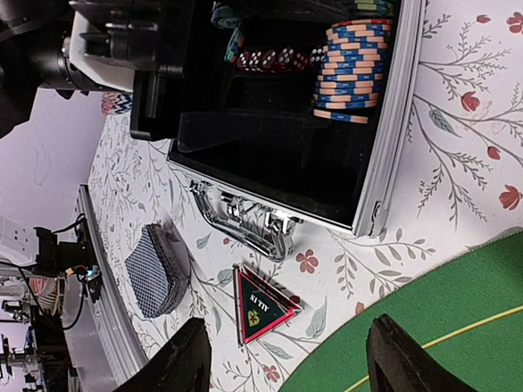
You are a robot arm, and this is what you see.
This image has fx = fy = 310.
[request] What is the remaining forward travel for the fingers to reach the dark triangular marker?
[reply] 84 millimetres forward.
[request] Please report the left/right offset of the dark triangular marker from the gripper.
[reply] Best guess: 16 millimetres to the left.
